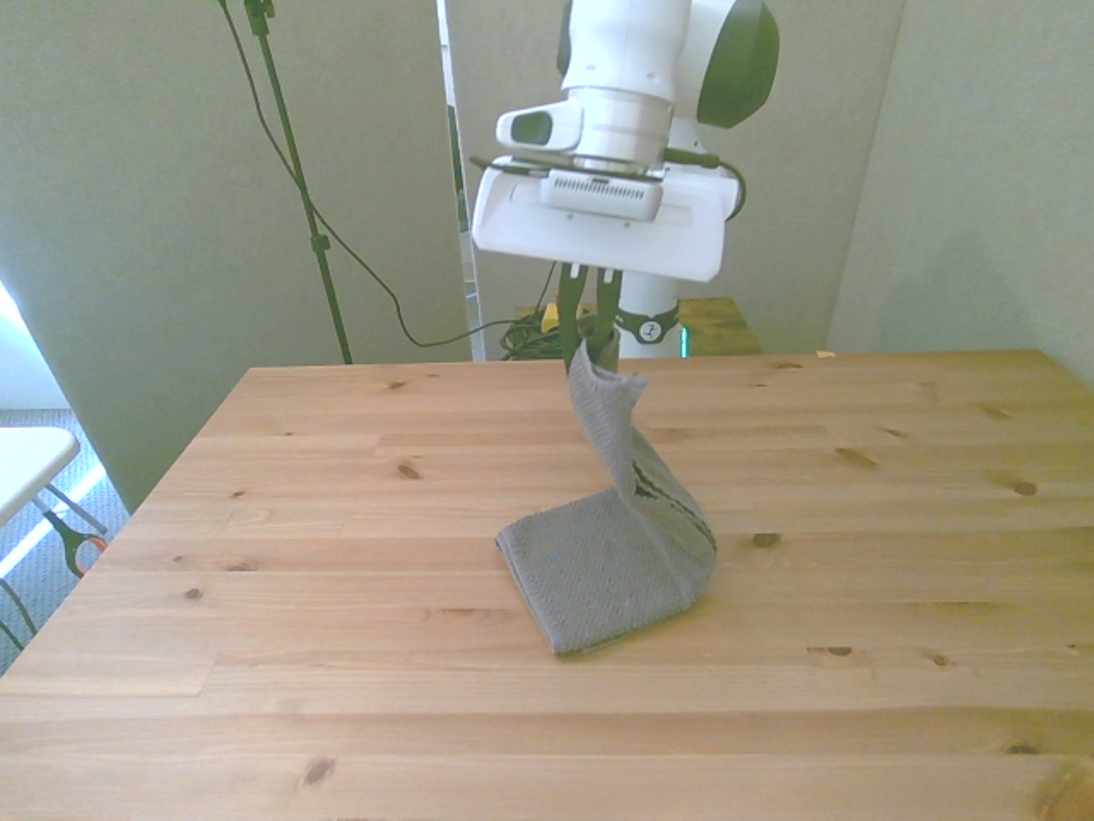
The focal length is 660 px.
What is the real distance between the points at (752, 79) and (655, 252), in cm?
16.5
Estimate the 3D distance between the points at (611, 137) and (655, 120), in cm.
3.6
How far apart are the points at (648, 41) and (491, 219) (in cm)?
16.9
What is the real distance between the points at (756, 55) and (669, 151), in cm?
11.0
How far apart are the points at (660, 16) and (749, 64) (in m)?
0.109
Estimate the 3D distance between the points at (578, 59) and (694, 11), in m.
0.123
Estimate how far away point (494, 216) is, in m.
0.526
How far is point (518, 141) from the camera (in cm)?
49.5
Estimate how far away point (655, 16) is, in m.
0.453
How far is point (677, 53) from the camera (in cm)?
48.2
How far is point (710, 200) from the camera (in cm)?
50.2
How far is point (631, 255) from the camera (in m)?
0.521
